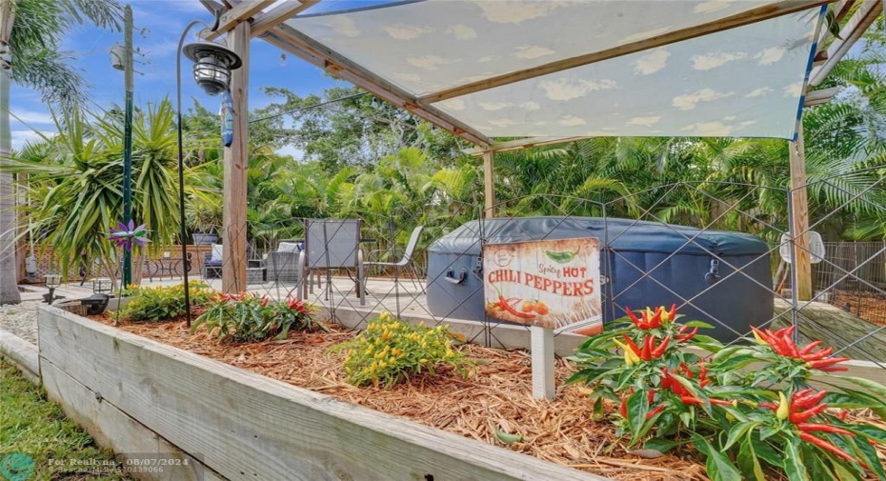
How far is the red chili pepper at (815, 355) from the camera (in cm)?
71.3
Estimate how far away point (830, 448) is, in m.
0.592
